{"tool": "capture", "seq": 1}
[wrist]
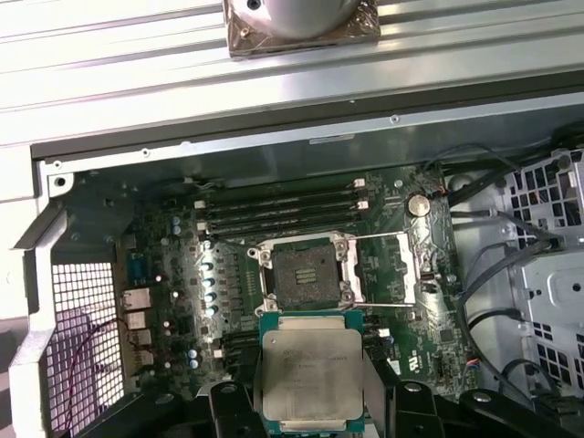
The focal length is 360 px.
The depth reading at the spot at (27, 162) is 199 mm.
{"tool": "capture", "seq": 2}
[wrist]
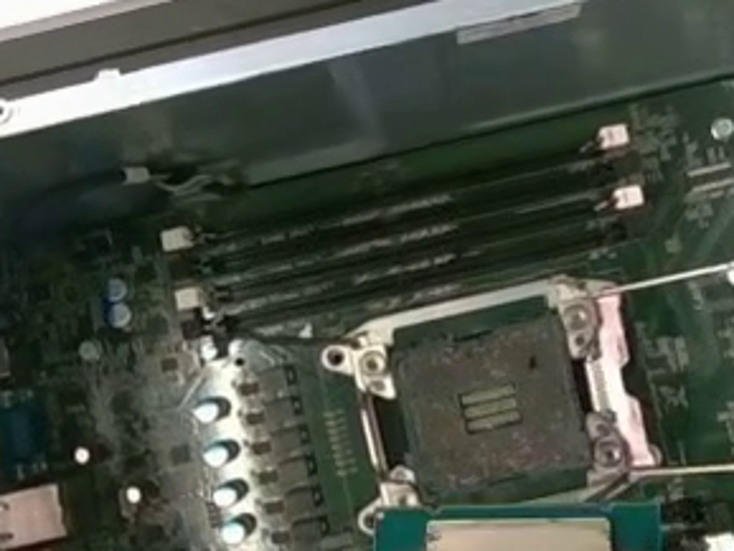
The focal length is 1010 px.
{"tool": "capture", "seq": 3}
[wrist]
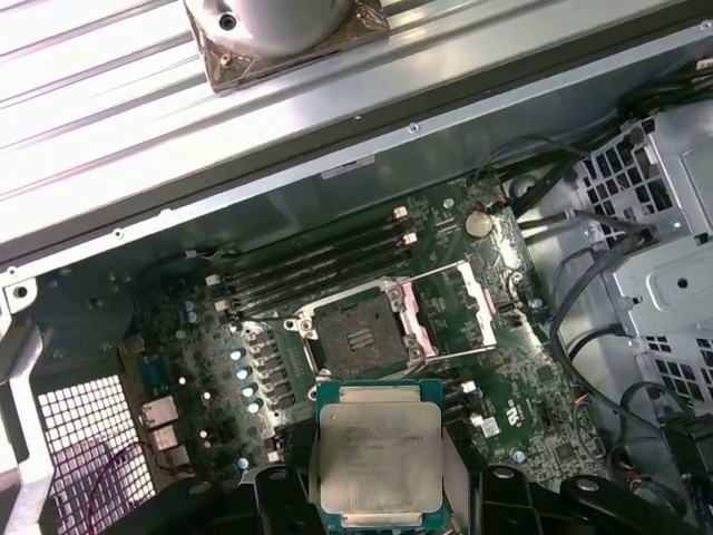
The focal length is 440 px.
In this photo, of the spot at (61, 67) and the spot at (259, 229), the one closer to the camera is the spot at (259, 229).
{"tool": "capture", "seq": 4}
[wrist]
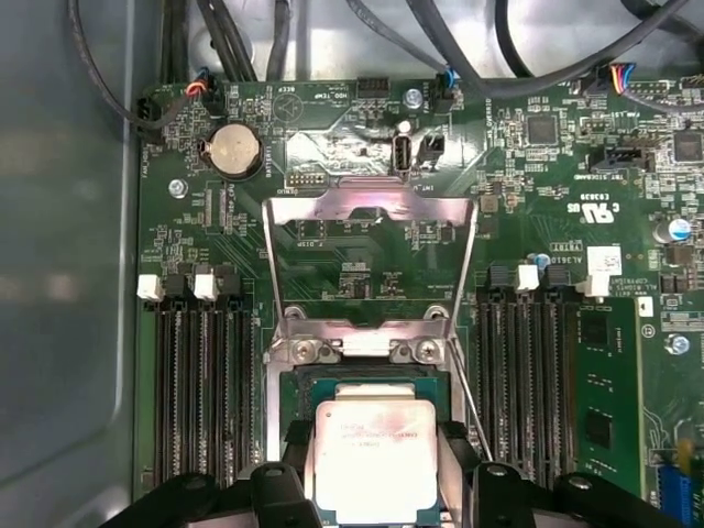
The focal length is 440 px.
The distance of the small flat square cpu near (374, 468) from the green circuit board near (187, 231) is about 114 mm.
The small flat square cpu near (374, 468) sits 152 mm from the camera.
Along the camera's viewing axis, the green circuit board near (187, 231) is 174 mm out.
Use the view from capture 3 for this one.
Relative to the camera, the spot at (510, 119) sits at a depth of 241 mm.
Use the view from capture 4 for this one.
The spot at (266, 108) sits 177 mm from the camera.
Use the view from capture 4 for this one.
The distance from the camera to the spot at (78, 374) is 141 mm.
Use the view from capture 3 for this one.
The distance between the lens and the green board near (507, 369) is 332 mm.
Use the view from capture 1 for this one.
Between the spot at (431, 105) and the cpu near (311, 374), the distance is 152 mm.
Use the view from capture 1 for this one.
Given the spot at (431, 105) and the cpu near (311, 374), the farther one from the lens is the spot at (431, 105).
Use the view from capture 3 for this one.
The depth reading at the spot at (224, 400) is 333 mm.
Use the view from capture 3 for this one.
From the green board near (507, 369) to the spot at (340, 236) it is 161 mm.
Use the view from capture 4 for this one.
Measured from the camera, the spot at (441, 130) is 175 mm away.
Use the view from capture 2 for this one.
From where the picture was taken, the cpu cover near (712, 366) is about 330 mm away.
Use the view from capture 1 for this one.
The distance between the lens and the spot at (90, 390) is 254 mm.
